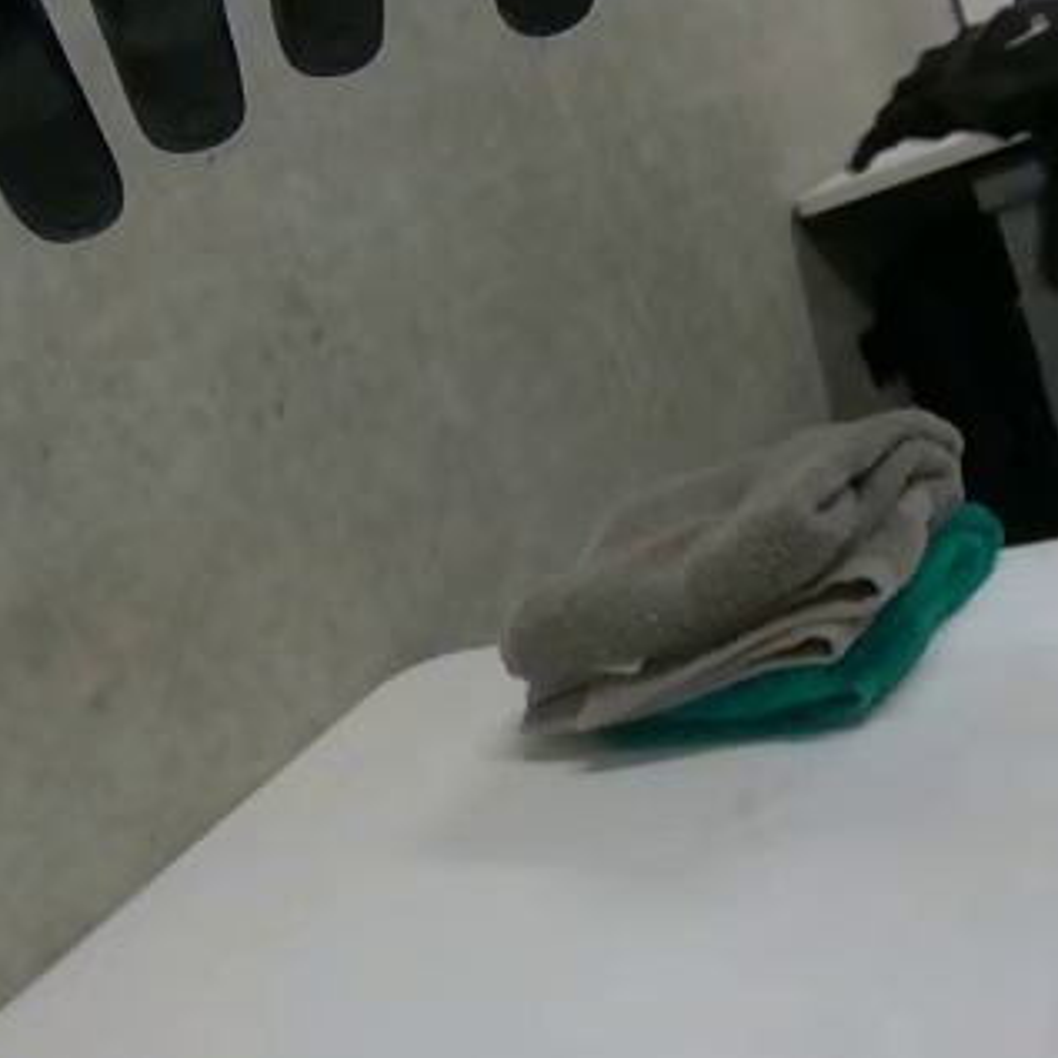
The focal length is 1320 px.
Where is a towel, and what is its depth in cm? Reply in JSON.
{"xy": [752, 569], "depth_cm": 57.2}
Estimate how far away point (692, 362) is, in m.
1.42
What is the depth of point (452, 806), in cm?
68.7
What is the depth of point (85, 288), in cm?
80.8
